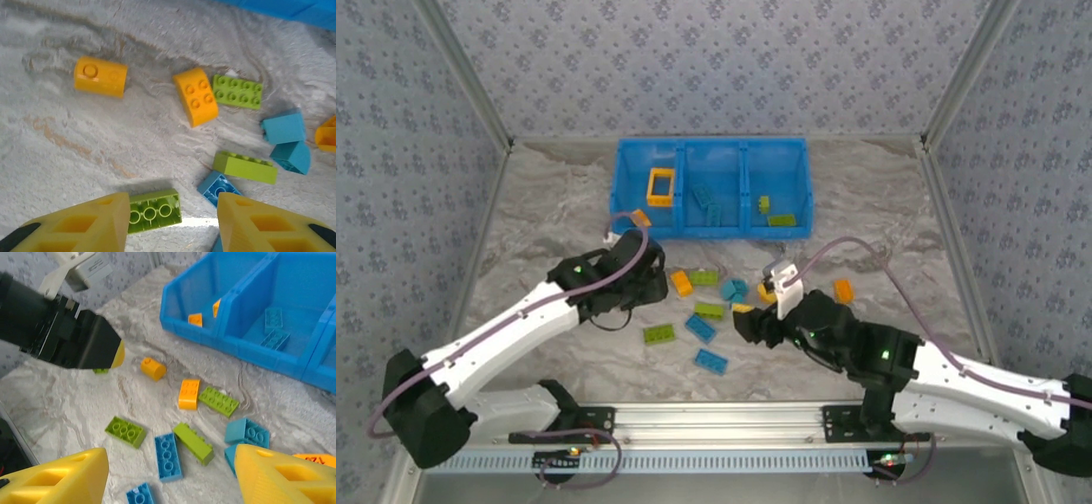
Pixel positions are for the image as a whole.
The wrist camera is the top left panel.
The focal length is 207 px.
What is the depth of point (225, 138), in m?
0.248
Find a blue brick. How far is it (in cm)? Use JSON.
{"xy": [218, 187], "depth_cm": 22.2}
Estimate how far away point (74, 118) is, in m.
0.211
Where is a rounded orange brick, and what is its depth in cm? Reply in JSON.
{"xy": [100, 76], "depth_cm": 18.9}
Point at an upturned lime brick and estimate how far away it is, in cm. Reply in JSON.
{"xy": [154, 211], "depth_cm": 20.8}
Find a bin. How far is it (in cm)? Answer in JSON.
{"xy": [294, 8], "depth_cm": 22.2}
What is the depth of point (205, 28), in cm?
24.4
